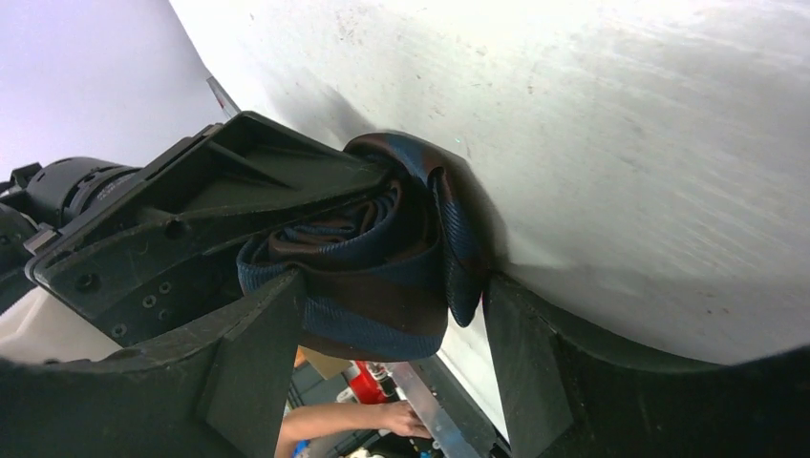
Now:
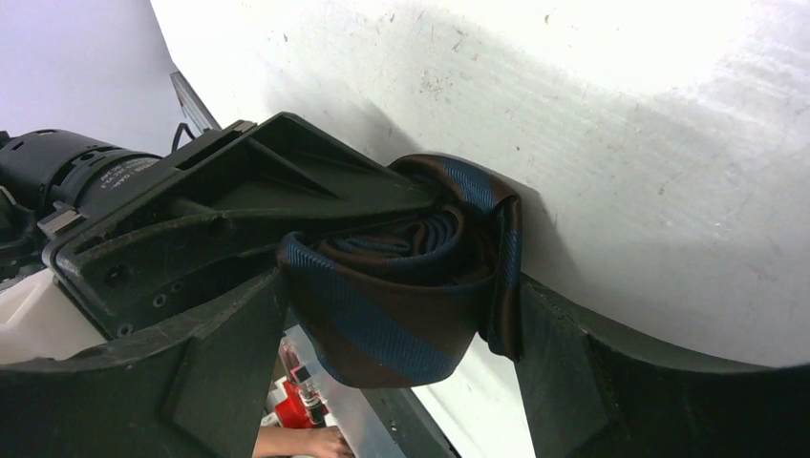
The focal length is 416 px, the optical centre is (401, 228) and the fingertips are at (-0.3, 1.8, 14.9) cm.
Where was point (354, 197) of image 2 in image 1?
[305, 184]
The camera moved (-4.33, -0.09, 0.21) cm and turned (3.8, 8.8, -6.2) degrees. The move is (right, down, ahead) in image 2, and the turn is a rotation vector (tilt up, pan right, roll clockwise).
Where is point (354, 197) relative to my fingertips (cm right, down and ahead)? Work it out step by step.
Same point in image 1: (305, 184)
Lens distortion: small
Without the rotation = (305, 184) rotated by (-3.8, -8.8, 6.2) degrees = (240, 196)
Parallax in x = 240 - 354 = -114 px
Pixels from centre = 240 - 401 = -161 px
Depth = (focal length * move right - pixels from centre * move ahead) / parallax = (416 * (-4.33) - (-161) * 0.21) / (-114) = (-1801.28 - (-33.81)) / (-114) = -1767.47 / (-114) = 15.5 cm
Right of the camera = (x - centre x) * depth / focal length = (354 - 401) * 15.5 / 416 = -1.8 cm
Down from the camera = (y - centre y) * depth / focal length = (197 - 228) * 15.5 / 416 = -1.2 cm
From the fingertips = (right, down, depth) - fingertips = (-1.8, -1.2, 15.5) - (-0.3, 1.8, 14.9) = (-1.5, -3.0, 0.6) cm
Between the fingers? no
